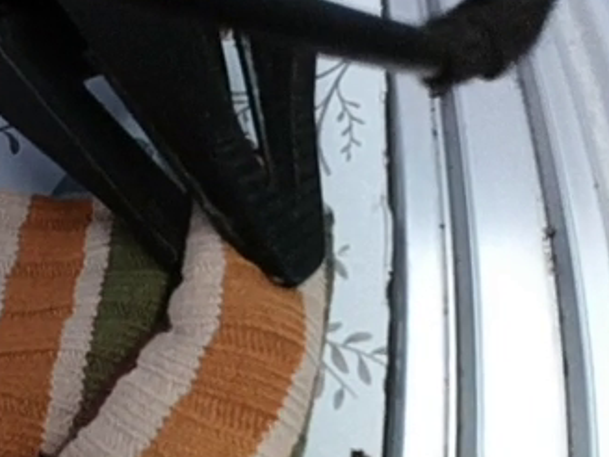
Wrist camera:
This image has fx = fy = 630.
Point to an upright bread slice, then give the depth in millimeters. upright bread slice not found
From the camera's point of view, is the surface at [424, 227] more than 300 mm away? Answer yes or no. no
Where in the image can you see a rail? [544, 292]
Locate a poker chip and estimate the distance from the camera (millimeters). no poker chip in view
